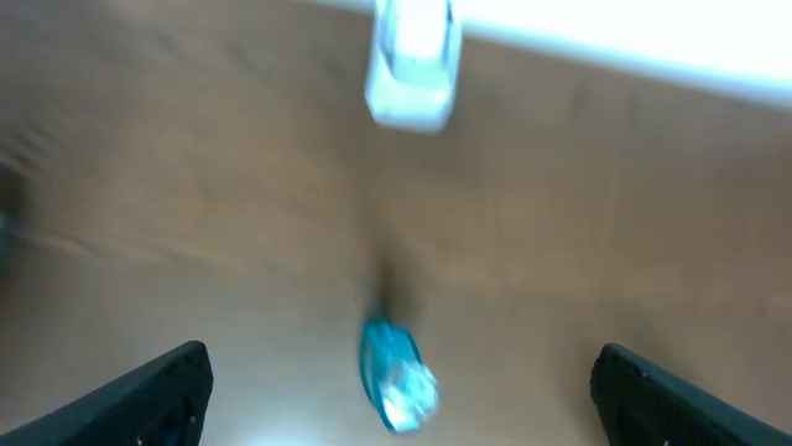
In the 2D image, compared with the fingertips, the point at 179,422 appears lower.
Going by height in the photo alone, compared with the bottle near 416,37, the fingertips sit lower.
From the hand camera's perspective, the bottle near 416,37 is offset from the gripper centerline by 0.062 m up.
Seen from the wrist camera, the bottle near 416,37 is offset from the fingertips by 0.018 m right.
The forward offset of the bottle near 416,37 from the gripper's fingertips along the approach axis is 0.398 m.
